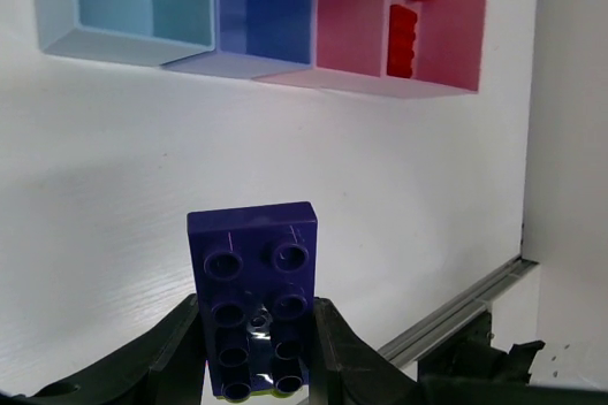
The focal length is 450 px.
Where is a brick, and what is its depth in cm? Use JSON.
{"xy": [252, 270], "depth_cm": 11.5}
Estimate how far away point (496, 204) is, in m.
0.664
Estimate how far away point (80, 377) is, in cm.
8.1
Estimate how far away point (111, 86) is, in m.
0.284
